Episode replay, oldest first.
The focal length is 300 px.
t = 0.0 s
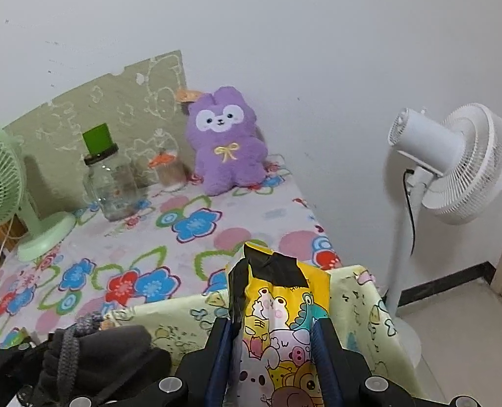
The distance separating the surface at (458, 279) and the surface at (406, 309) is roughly 286mm.
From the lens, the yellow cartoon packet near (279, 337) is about 103mm away.
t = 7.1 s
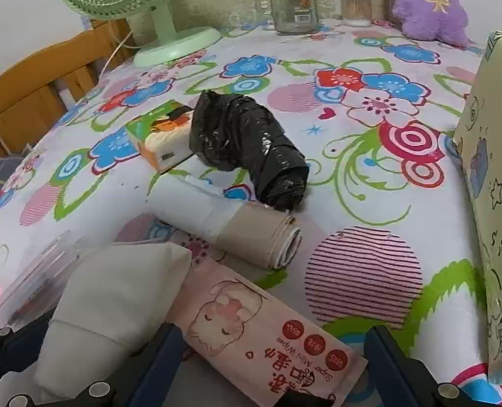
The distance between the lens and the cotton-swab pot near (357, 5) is 435mm.
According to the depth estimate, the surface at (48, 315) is 122mm from the camera.
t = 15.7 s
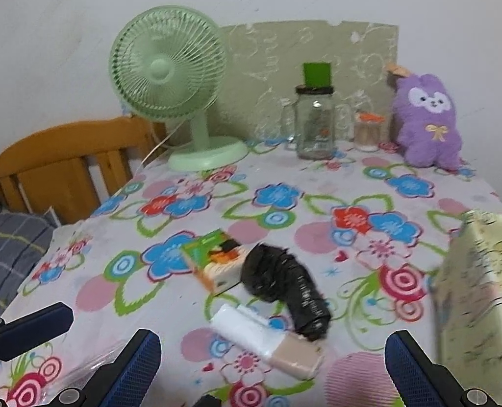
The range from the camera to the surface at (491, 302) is 119mm.
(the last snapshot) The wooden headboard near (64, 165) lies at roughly 840mm from the camera.
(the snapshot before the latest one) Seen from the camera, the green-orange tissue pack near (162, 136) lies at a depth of 213mm.
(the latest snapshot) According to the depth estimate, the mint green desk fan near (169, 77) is 461mm from the camera.
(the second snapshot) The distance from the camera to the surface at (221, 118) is 186mm.
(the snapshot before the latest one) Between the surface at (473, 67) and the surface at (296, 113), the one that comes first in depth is the surface at (296, 113).
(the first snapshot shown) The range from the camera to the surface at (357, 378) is 74mm.
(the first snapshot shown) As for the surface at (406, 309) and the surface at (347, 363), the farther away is the surface at (406, 309).
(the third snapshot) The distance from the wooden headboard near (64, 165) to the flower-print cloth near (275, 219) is 790mm.
